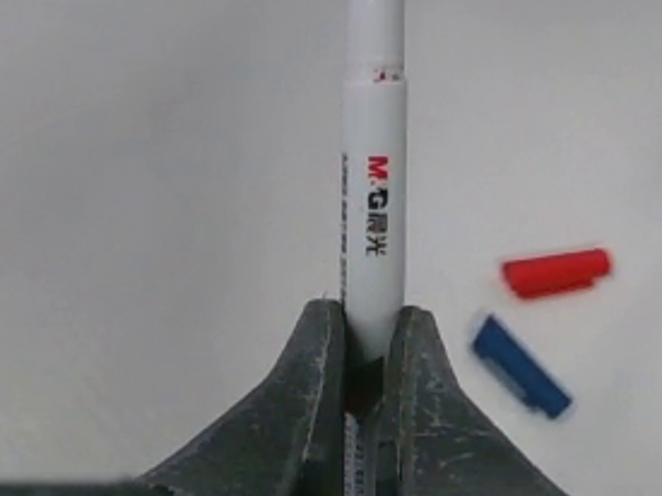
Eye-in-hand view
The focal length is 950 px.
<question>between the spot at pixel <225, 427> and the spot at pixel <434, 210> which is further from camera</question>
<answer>the spot at pixel <434, 210></answer>
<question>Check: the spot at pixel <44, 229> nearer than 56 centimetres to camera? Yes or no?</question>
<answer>yes</answer>
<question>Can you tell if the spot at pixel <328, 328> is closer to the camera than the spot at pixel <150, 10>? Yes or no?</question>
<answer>yes</answer>
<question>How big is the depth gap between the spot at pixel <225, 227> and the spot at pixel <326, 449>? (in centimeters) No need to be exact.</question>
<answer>around 24 centimetres</answer>
